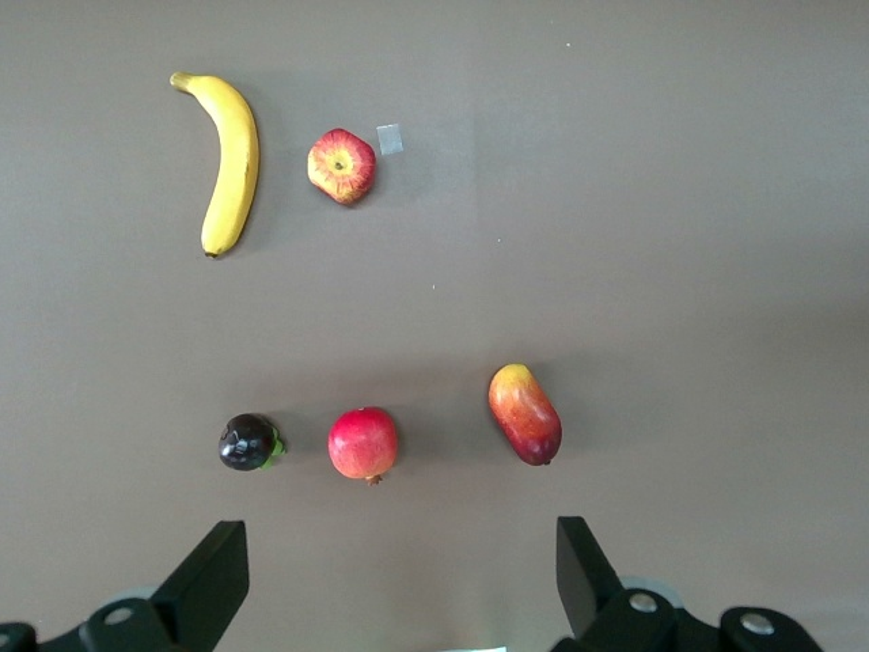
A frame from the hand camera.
How far from the tips of my gripper is the apple at pixel [342, 162]? Give it in cm. -> ~43.5 cm
Lateral offset direction of the oval fruit at pixel [363, 438] relative to the TCP: left or right? -> Left
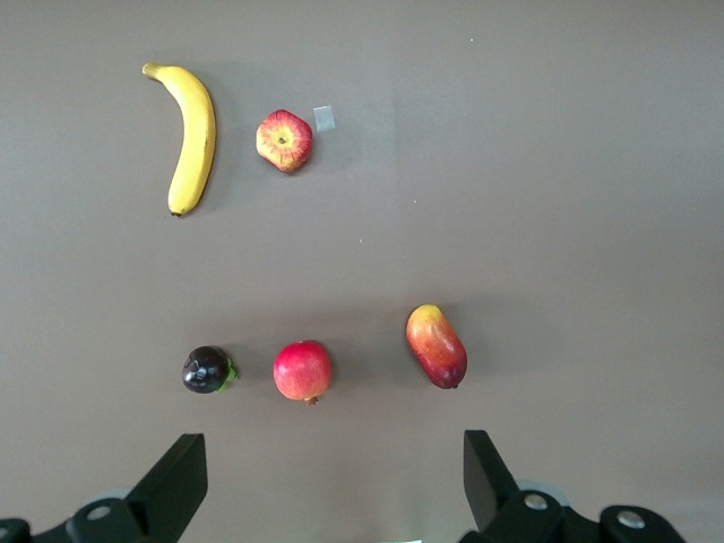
How far from the tips of my gripper is the apple at pixel [283, 132]? Give it in cm. -> ~43.8 cm
Lateral offset direction of the oval fruit at pixel [438, 350] relative to the TCP: left or right? -> Right
